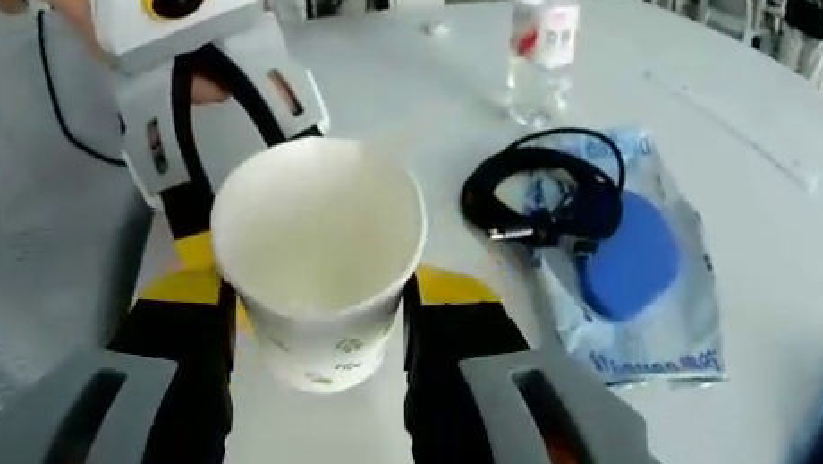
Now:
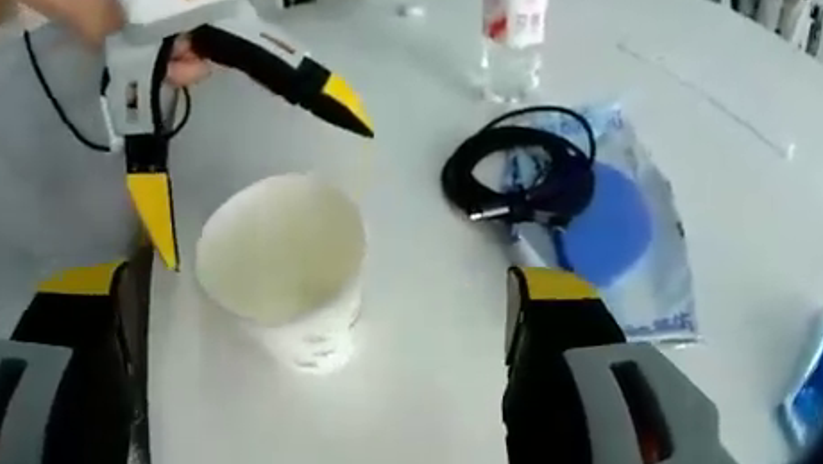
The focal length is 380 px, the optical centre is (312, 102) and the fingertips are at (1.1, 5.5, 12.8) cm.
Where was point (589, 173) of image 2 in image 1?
[617, 200]
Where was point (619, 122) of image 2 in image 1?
[647, 149]
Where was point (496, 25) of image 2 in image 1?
[526, 41]
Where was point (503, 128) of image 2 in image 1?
[527, 148]
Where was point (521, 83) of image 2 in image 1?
[547, 105]
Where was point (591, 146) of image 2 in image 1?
[620, 170]
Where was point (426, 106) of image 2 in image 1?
[447, 125]
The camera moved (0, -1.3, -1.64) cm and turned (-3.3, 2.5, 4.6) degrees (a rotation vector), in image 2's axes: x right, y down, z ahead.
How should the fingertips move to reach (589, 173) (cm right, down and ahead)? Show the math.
Match in image 1: (617, 200)
Lens distortion: too large to triangulate
Depth by eye ≈ 20.3 cm
Right of the camera ≈ 18.7 cm
Down from the camera ≈ 4.8 cm
Offset = (right, down, depth) - fingertips = (18.7, 4.8, 20.3) - (1.1, 5.5, 12.8) = (17.6, -0.7, 7.5) cm
If I closed now, would that point be between the fingertips? no
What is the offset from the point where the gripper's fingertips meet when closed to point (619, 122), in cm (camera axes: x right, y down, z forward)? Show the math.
Match in image 1: (647, 149)
Lens distortion: noticeable, but triangulation still works here
With the camera's turn undone = (647, 149) rotated by (3.3, -2.5, -4.6) degrees = (619, 100)
Shift in y = 100 - 122 = -22 px
Pixels from centre = 100 - 102 = -2 px
Depth = (focal length · move down - pixels from centre · move ahead) / shift = (380 · (-1.3) - (-2) · (-1.64)) / (-22) = (-494 - 3.28) / (-22) = -497.28 / (-22) = 22.6 cm
Right of the camera ≈ 24.2 cm
Down from the camera ≈ 1.6 cm
Offset = (right, down, depth) - fingertips = (24.2, 1.6, 22.6) - (1.1, 5.5, 12.8) = (23.1, -3.9, 9.8) cm
If I closed now, would that point be between the fingertips? no
